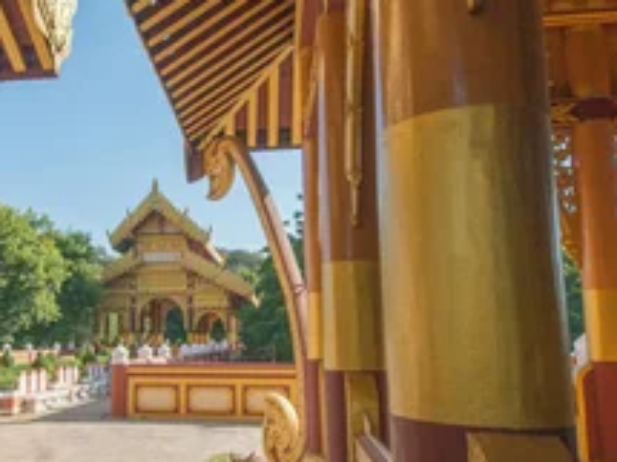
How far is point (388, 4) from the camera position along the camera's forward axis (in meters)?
1.77

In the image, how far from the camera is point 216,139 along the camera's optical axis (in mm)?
9162

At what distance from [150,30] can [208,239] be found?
28.7 meters

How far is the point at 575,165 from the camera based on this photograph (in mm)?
7222

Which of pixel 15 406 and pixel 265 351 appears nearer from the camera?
pixel 15 406

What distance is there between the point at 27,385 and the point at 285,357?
13.4 m

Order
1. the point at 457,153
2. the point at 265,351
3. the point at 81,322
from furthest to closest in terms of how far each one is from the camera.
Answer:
the point at 81,322
the point at 265,351
the point at 457,153

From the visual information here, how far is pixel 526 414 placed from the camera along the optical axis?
1.51m

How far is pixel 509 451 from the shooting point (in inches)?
57.1

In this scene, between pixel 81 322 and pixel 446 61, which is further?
pixel 81 322

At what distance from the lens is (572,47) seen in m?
7.33

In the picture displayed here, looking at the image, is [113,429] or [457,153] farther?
[113,429]

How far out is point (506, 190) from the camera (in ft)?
5.20

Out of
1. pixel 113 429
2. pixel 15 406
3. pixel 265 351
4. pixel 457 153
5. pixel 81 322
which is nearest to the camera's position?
pixel 457 153

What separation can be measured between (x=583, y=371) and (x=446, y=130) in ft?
19.7

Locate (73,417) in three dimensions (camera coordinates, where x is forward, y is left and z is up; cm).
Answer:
(1397, 540, -424)

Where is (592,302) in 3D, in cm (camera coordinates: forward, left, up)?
(704, -257, -72)

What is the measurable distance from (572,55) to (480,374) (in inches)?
255

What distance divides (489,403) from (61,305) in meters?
34.8

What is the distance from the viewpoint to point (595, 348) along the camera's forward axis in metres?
6.96

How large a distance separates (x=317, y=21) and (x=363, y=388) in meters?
2.63

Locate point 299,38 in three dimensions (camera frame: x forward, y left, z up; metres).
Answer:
(5.60, 0.15, 1.56)

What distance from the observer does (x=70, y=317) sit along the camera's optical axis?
109ft
